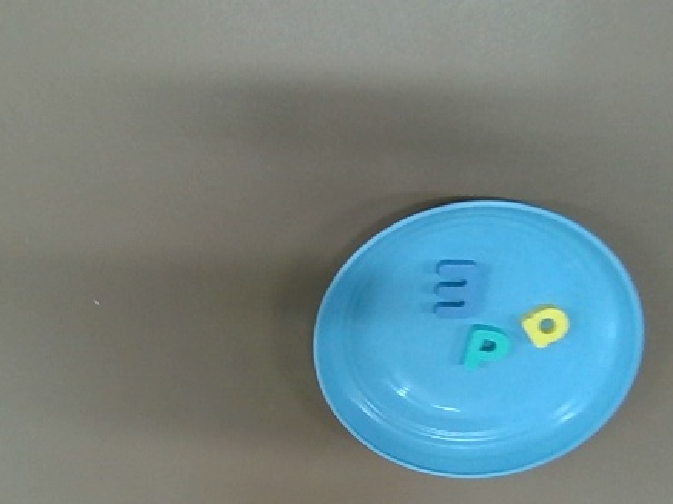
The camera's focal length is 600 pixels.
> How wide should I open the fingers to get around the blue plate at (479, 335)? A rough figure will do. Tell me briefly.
Close to 195 mm.
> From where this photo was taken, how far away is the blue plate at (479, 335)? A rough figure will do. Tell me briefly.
Looks like 375 mm.
